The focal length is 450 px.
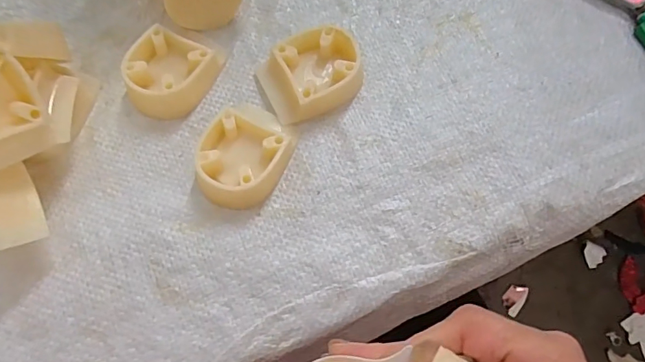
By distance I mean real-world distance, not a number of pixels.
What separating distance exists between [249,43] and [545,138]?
197 millimetres

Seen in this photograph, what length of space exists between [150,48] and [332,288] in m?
0.184

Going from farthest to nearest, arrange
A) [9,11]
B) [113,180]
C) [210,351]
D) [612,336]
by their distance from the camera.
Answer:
[612,336] → [9,11] → [113,180] → [210,351]

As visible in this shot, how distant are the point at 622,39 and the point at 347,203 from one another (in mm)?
215

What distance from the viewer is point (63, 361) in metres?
0.234

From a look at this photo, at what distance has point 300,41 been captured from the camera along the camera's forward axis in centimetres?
27.5

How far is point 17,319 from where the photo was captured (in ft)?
0.791

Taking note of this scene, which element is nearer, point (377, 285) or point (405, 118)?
point (377, 285)

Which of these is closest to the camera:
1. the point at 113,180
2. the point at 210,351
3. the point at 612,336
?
the point at 210,351

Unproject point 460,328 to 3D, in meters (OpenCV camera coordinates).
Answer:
(0.054, 0.058, 0.176)

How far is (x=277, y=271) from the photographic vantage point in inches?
9.85

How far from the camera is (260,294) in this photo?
24.7 centimetres

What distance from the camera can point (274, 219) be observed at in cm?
26.0

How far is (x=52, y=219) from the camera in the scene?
0.846 feet

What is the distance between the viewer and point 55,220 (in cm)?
25.8

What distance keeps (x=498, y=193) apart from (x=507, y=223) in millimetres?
18

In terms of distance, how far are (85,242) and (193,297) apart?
2.78 inches

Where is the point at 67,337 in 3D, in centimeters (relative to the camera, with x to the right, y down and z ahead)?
(-13.4, 8.3, 23.8)

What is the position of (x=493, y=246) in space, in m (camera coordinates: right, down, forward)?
(0.099, 0.038, 0.261)

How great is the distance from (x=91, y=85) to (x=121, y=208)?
0.284 ft

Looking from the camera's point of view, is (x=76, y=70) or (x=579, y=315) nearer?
(x=76, y=70)

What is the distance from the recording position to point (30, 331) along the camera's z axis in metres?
0.239

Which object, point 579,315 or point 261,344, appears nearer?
point 261,344
